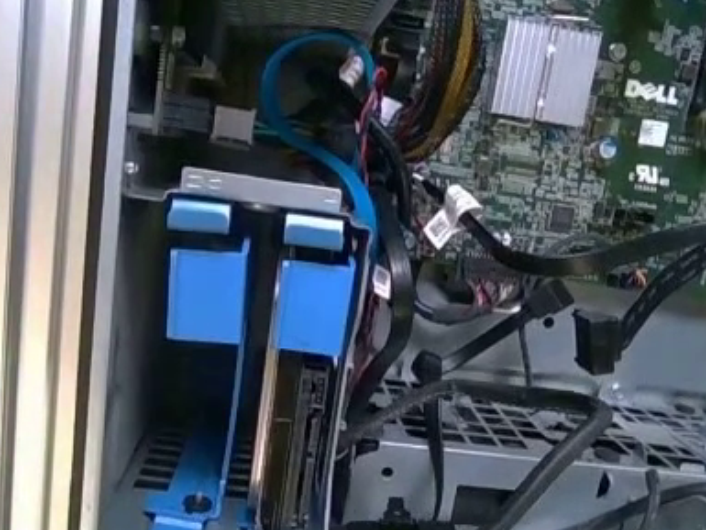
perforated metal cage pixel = (x=633, y=466)
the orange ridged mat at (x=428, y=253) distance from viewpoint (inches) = Not in view
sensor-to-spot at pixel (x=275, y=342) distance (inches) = 8.1
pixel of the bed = No bed in this image
